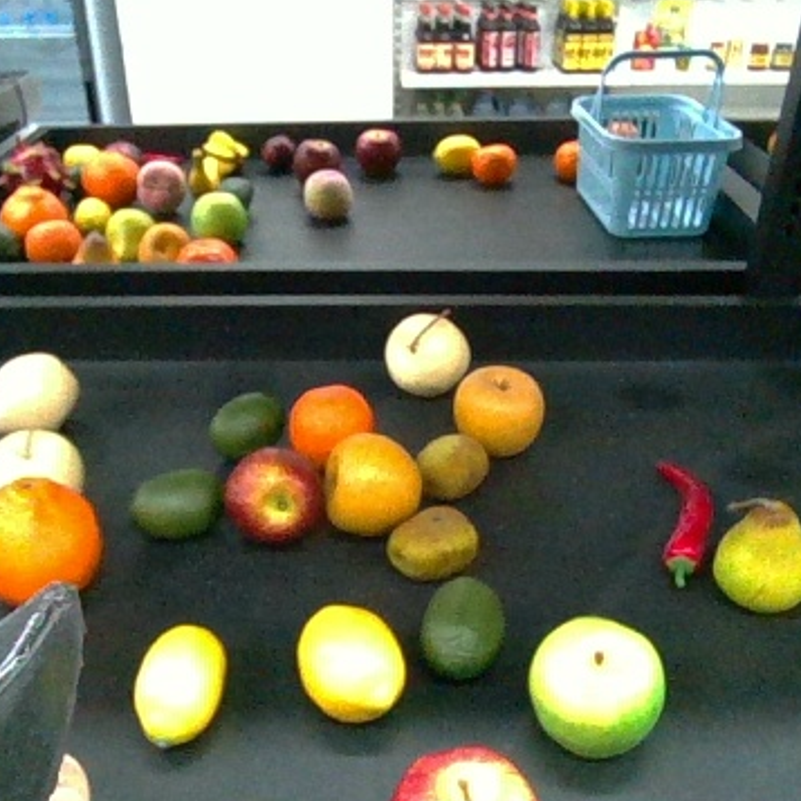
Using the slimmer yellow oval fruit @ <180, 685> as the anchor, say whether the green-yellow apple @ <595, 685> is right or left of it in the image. right
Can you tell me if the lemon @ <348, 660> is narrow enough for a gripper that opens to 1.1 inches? no
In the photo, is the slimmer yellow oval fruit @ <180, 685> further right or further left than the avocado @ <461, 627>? left
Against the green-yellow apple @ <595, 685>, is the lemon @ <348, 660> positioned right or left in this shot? left
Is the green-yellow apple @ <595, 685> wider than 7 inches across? no
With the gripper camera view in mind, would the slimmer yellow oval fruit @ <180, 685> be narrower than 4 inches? yes
